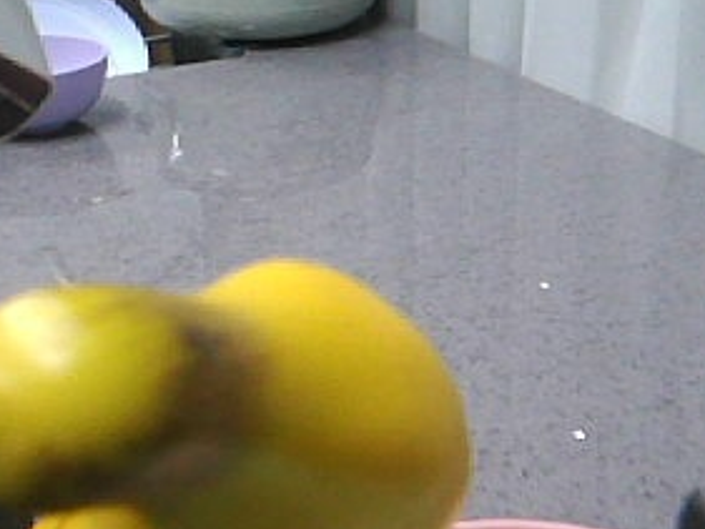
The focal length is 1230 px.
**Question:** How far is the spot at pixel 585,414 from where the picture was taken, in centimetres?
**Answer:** It's about 59.6 centimetres away.

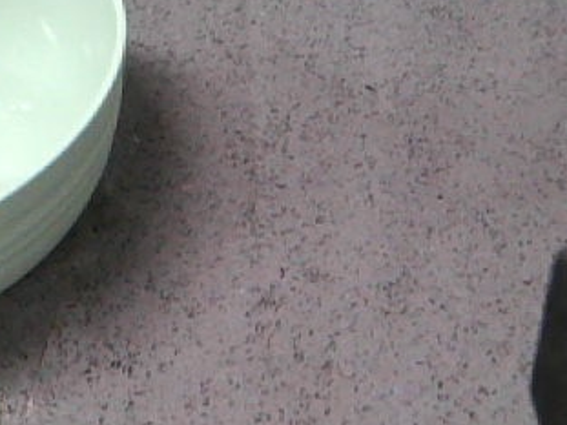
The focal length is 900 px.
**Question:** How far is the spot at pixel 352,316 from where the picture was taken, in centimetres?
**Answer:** It's about 35.8 centimetres away.

